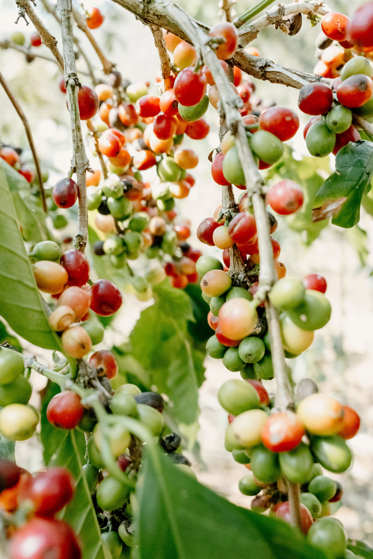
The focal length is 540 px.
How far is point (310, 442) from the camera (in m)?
0.187
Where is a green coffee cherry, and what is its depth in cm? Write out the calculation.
Location: (237, 396)
Edges: (220, 388), (258, 405)
Apparent size = sqrt((258 - 220)**2 + (405 - 388)**2) = 42 px
Actual size ~ 1.5 cm
Distance = focal length * actual size / apparent size = 540 * 1.5 / 42 = 19.3 cm
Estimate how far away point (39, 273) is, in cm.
22.3
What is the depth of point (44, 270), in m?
0.224
